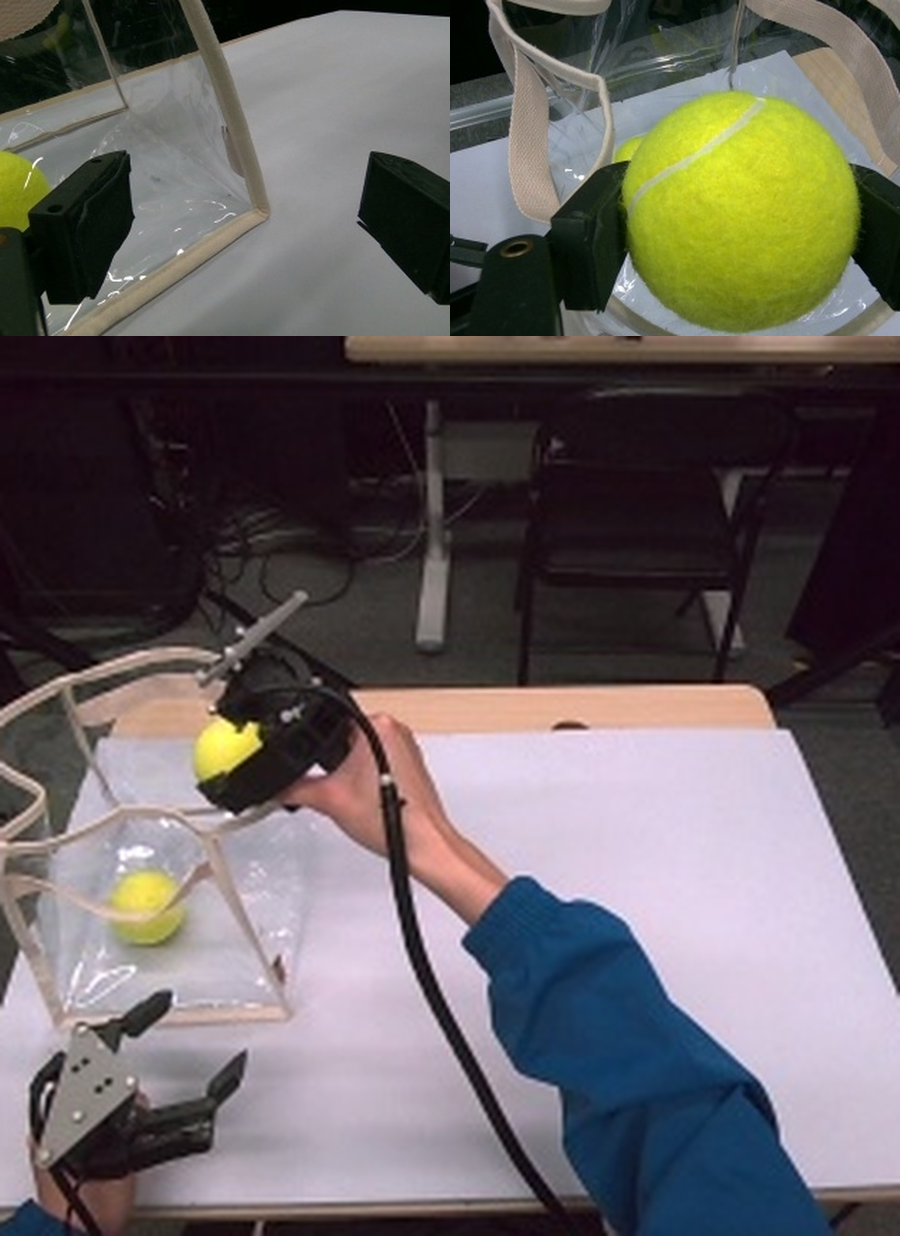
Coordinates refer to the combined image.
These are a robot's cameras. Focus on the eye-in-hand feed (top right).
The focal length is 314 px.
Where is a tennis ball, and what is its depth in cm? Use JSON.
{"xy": [741, 210], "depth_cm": 6.6}
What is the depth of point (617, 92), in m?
0.39
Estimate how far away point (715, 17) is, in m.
0.29
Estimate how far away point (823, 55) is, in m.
0.47
